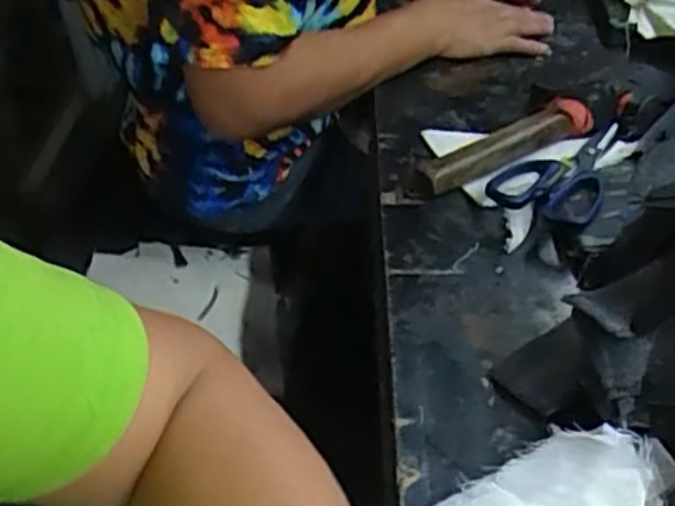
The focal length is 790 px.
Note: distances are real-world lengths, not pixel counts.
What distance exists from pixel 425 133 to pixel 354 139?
19.6 centimetres

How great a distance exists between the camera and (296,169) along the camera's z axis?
885mm

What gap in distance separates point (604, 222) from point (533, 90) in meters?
0.23

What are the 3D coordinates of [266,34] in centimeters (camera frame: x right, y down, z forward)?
(-6.1, -18.8, 67.8)

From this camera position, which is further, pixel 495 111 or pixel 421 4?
pixel 421 4

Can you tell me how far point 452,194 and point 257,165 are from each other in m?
0.29

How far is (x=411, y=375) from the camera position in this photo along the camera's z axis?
1.668ft

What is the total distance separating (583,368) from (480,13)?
538 mm

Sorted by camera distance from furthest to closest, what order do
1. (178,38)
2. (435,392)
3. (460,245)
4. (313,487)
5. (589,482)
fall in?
(178,38) > (460,245) > (435,392) > (589,482) > (313,487)

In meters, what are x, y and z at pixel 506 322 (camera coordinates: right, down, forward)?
(0.119, 0.049, 0.552)

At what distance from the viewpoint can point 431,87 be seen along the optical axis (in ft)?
2.70

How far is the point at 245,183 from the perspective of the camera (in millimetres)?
880

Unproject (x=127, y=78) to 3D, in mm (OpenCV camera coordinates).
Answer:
(-225, -187, 850)

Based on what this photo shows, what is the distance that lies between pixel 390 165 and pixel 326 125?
0.20 meters

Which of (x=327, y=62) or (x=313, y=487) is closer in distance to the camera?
(x=313, y=487)

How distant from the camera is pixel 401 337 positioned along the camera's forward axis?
0.54 m

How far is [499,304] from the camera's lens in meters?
0.56

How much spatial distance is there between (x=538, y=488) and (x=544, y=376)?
3.46 inches

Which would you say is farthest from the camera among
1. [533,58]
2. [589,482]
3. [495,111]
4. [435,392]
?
[533,58]

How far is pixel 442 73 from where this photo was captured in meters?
0.84

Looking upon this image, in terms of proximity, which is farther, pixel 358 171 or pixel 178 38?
pixel 358 171

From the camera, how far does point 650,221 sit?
1.775 ft

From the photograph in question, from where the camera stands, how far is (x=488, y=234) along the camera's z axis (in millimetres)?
625
